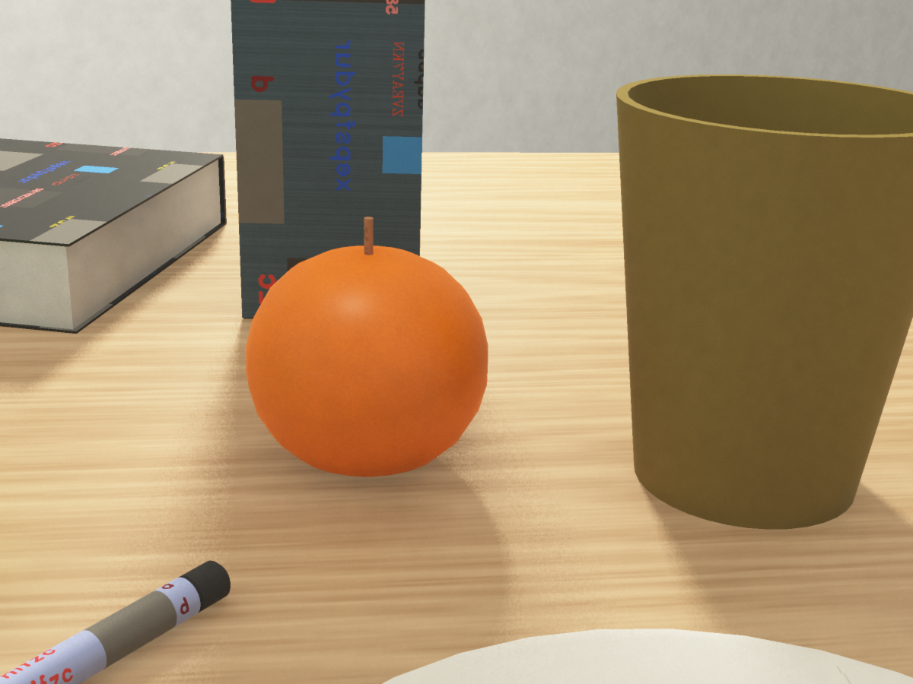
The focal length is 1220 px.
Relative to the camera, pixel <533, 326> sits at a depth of 46.5 cm.
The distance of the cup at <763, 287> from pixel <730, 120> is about 8.3 cm.
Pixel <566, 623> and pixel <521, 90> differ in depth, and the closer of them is pixel <566, 623>.
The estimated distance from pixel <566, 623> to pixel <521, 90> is 354.6 cm.
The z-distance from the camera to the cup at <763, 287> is 29.3 cm.
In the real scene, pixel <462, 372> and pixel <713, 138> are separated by 9.0 cm, point to point.
